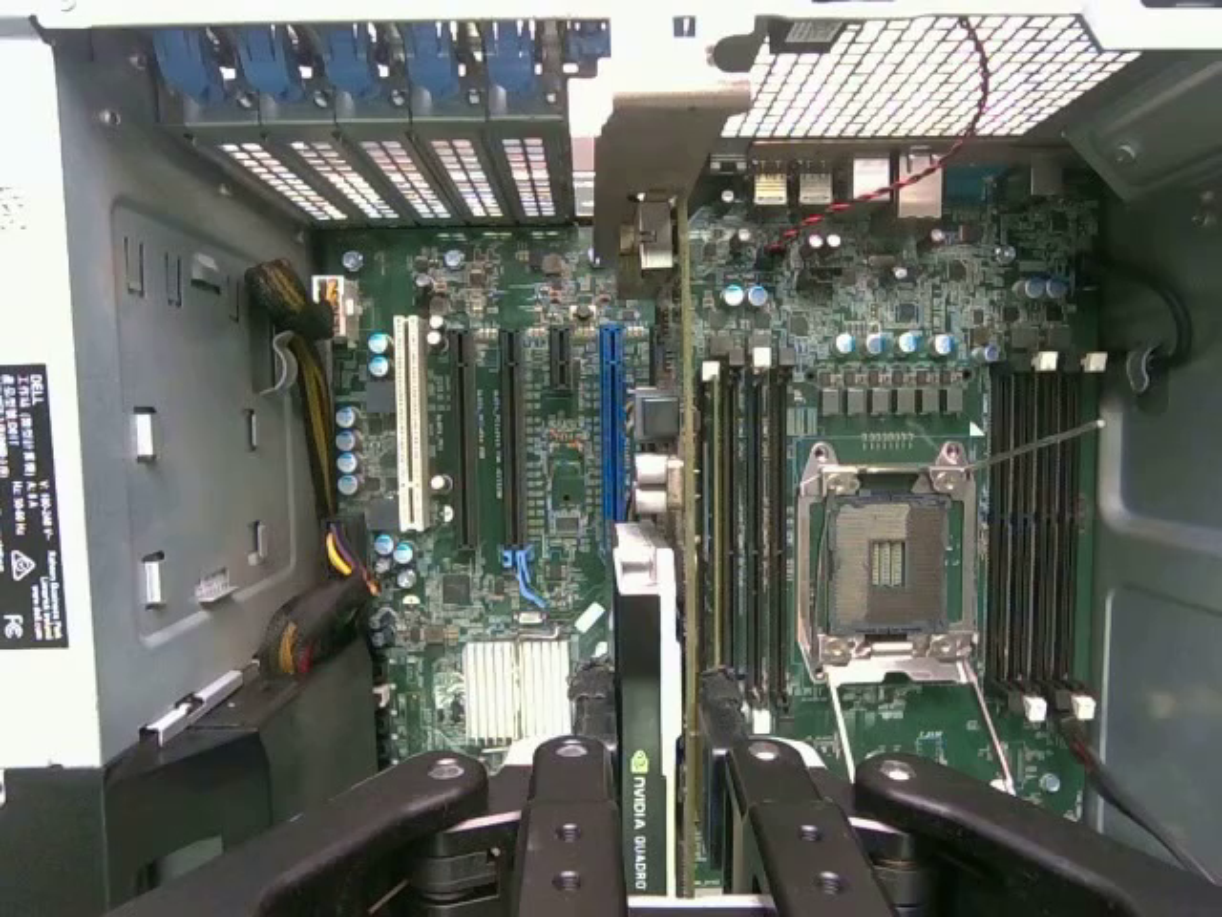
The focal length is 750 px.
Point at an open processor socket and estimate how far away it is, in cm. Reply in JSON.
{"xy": [888, 566], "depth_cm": 31.9}
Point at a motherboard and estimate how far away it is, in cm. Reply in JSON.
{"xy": [543, 342], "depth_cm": 31.2}
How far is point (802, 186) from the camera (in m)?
0.294
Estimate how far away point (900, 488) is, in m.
0.316
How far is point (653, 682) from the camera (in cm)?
13.1
